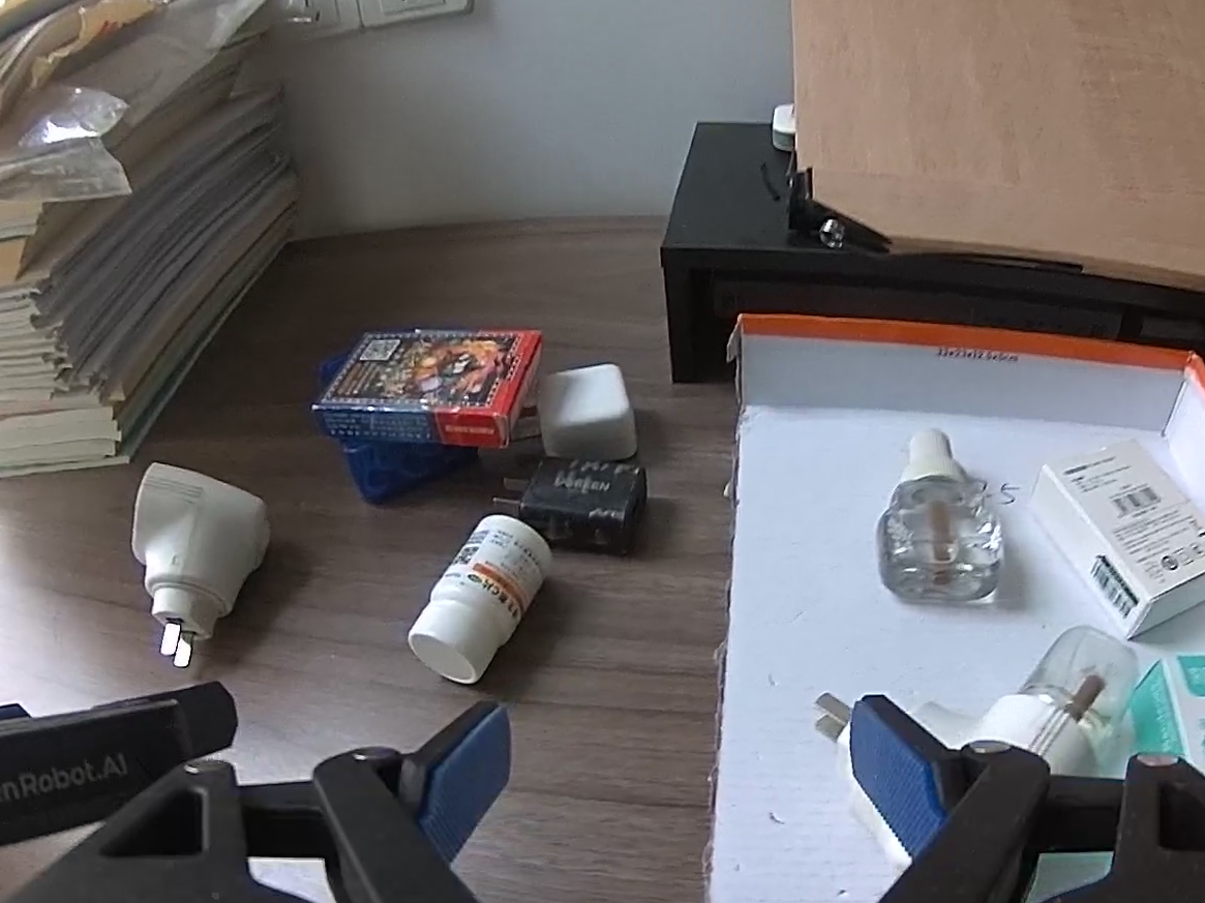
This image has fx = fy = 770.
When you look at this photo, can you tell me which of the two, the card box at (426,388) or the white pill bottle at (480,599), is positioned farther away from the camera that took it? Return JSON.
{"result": "card box"}
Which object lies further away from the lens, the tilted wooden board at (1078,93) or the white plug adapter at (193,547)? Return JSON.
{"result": "tilted wooden board"}
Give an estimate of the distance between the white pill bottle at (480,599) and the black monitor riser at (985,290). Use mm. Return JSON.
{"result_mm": 250}
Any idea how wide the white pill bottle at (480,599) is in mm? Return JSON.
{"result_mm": 32}
